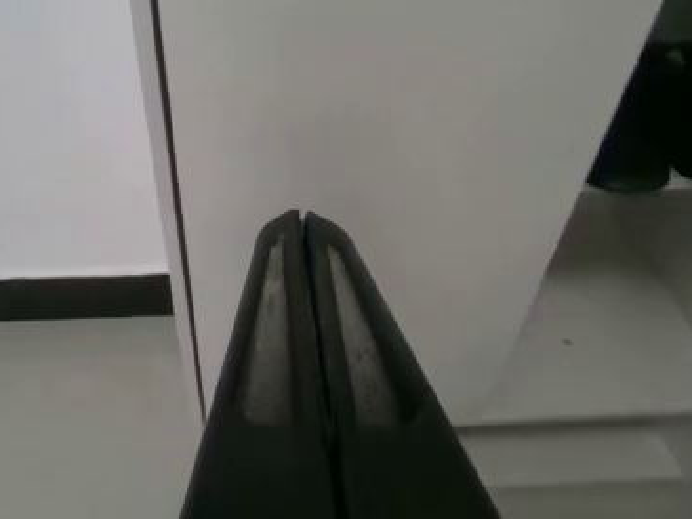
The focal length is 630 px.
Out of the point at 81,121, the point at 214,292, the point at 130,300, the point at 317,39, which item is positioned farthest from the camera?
the point at 130,300

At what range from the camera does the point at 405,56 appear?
11.88 inches

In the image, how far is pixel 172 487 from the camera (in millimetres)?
610

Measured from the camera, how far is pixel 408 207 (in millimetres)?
366

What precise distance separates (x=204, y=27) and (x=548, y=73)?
0.557 feet

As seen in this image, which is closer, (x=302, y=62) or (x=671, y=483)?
(x=302, y=62)

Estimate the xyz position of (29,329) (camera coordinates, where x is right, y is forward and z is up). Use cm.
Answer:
(-38.6, 71.8, -8.5)

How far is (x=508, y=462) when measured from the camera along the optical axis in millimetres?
657

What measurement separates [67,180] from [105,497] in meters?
0.323

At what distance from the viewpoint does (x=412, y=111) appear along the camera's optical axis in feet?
1.061

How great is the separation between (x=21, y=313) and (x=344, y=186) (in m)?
0.546

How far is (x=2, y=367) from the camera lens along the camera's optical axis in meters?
0.677

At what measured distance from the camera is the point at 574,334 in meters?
0.634

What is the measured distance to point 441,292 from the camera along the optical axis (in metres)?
0.424

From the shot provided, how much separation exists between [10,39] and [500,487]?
0.624 m

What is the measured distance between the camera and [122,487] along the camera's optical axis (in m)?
0.604

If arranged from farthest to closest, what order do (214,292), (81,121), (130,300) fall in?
(130,300), (81,121), (214,292)

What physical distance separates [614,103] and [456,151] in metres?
0.083

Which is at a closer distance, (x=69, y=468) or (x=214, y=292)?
(x=214, y=292)

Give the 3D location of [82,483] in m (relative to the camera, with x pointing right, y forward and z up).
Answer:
(-0.266, 0.601, -0.227)

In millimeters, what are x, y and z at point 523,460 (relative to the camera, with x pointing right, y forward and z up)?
(173, 661, -201)

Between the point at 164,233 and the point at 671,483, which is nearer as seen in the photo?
the point at 164,233

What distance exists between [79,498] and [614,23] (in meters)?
0.590
